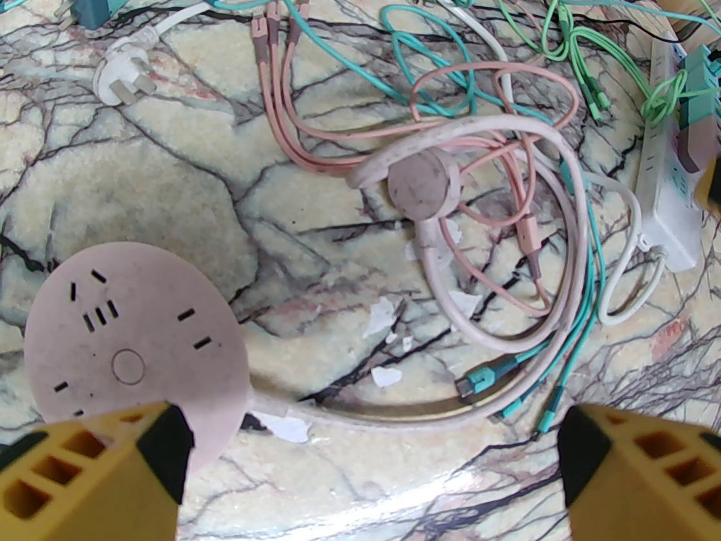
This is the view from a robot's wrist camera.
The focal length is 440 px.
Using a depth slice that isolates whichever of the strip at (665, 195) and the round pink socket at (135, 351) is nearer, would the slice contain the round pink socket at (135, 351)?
yes
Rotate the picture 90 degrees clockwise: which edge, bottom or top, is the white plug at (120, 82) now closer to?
top
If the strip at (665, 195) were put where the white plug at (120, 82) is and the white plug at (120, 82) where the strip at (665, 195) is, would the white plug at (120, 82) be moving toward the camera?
no
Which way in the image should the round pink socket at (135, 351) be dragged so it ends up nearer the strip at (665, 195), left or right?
right
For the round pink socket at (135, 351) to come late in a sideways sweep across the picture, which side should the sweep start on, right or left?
right
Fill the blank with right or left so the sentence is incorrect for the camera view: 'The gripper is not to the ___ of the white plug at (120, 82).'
right
